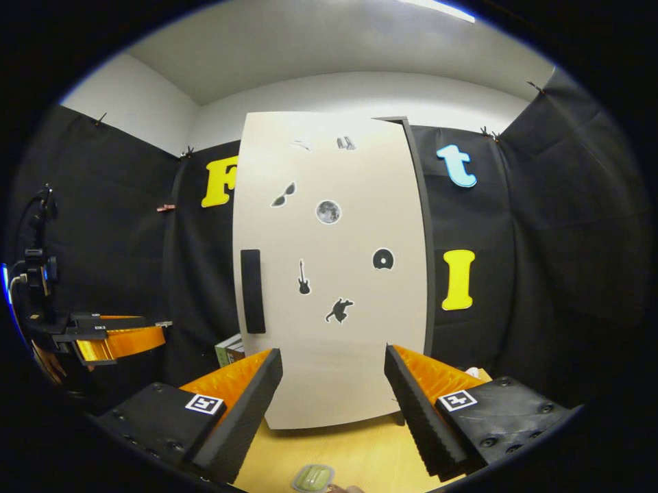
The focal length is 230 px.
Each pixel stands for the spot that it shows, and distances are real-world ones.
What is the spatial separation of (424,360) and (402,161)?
42.7 cm

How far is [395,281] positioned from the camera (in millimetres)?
385

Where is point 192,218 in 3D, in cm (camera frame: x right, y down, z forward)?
(-70.5, -17.1, 96.7)

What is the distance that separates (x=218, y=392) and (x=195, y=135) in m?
1.855

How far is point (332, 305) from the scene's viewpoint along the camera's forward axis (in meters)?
0.365

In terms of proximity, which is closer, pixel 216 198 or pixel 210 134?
pixel 216 198

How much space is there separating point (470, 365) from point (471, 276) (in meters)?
0.524

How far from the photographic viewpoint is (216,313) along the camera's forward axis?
88.7cm

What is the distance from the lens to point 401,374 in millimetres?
100

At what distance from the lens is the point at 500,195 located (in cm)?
81.8

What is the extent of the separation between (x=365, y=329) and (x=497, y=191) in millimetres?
1020

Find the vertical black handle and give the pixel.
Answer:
(252, 290)

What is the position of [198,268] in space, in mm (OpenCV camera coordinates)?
(-633, 115, 924)

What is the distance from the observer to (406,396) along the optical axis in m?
0.083

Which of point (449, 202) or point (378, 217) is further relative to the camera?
point (449, 202)

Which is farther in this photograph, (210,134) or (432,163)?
(210,134)

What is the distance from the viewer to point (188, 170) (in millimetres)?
1027

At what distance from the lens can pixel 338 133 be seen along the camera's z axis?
39.9 cm
